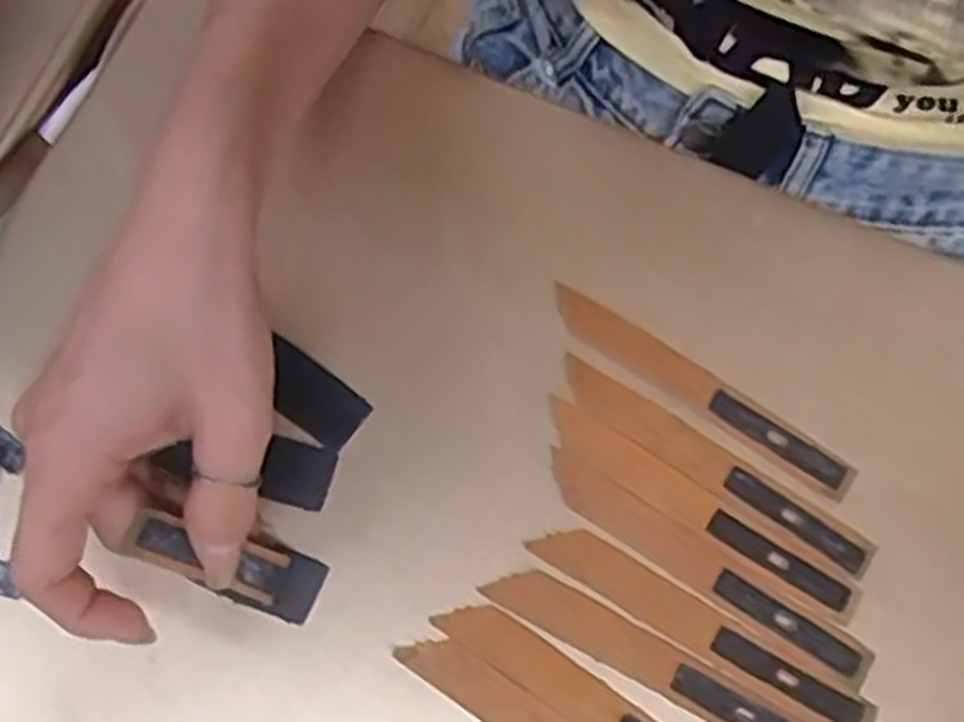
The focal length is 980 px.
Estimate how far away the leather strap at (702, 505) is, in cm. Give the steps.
Edges: (553, 417), (855, 601)
True span ~ 12.6 cm
Span in pixels = sqrt((855 - 553)**2 + (601 - 417)**2) = 354 px
Depth = focal length * true span / span in pixels = 980 * 12.6 / 354 = 34.9 cm
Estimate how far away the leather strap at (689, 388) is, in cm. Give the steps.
Edges: (556, 299), (850, 485)
True span ~ 12.8 cm
Span in pixels = sqrt((850 - 556)**2 + (485 - 299)**2) = 348 px
Depth = focal length * true span / span in pixels = 980 * 12.8 / 348 = 36.0 cm
